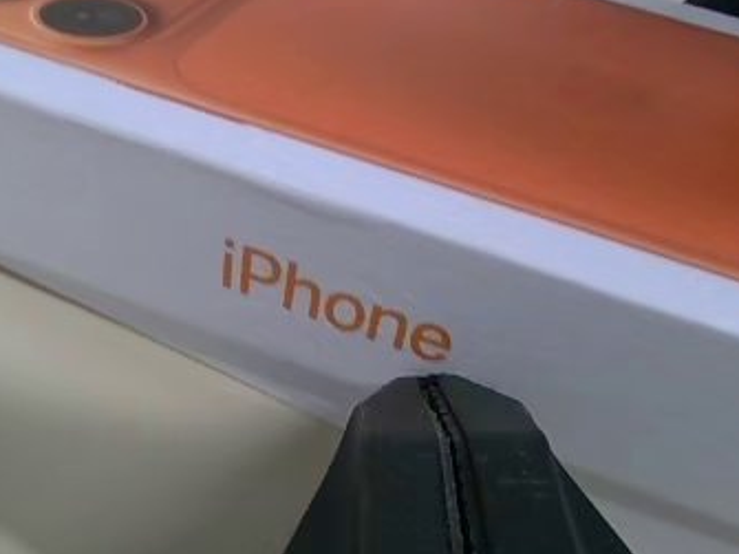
- I'd like the distance from the camera to point (x=51, y=206). (in inches) Leave out the unit.
= 4.2
- I'd like the distance from the camera to point (x=568, y=424). (in inches) Leave out the unit.
= 3.8
- I'd like the distance from the camera to point (x=568, y=14). (in inches) Leave out the unit.
= 5.8
